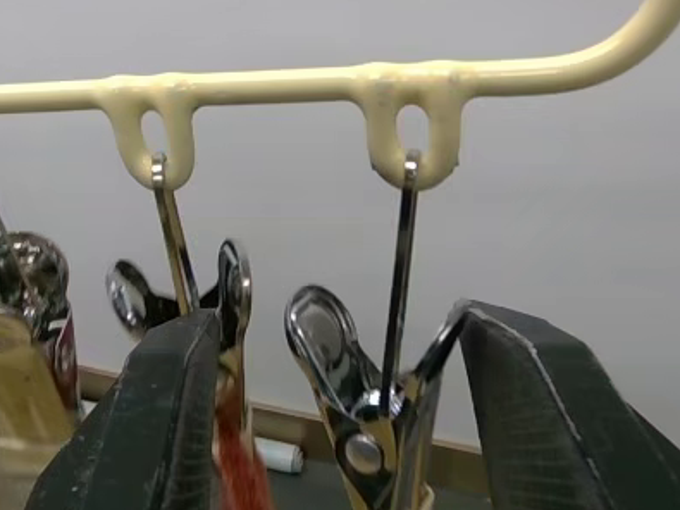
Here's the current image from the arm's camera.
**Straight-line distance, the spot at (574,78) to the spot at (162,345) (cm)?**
about 8.6 centimetres

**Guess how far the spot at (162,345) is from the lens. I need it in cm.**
about 8.4 centimetres

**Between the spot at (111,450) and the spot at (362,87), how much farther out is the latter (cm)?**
about 6.0 centimetres

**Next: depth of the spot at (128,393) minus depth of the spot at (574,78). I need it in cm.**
about -4.9 centimetres

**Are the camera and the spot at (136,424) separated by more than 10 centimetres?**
no

